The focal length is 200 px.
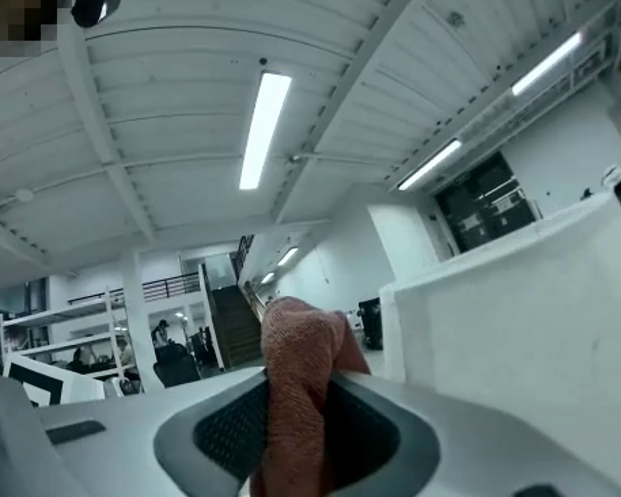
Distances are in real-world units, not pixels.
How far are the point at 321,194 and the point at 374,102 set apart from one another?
1.730 meters

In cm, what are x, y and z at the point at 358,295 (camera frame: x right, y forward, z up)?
(90.5, 376.2, -87.4)

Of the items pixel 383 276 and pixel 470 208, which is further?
pixel 470 208

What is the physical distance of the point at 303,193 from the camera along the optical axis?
3.269 meters

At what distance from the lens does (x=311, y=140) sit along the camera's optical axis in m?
2.220

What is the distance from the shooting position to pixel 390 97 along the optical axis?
1970 millimetres

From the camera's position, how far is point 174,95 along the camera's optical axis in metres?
1.247

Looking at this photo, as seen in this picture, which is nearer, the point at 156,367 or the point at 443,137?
the point at 156,367

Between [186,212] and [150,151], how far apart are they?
1192 mm

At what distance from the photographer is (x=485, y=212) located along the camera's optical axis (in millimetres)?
3529

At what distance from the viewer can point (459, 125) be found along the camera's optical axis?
240.8 cm

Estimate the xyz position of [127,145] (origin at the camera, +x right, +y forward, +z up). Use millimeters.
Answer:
(-1650, 1392, 991)

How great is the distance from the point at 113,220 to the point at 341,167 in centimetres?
329.2

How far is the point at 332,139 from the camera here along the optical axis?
2.393 metres

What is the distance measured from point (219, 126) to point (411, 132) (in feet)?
8.146

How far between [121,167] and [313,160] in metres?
2.037

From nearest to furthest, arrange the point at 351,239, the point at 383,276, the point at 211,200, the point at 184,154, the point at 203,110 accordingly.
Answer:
the point at 203,110 < the point at 184,154 < the point at 211,200 < the point at 383,276 < the point at 351,239

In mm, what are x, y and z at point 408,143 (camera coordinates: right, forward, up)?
(1483, 2840, 1611)

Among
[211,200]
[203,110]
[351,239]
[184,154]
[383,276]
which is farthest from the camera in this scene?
[351,239]

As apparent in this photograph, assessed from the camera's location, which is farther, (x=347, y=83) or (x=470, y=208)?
(x=470, y=208)

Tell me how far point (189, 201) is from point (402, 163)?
343.0cm

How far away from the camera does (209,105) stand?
1.470 meters

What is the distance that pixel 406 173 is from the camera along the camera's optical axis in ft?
10.943
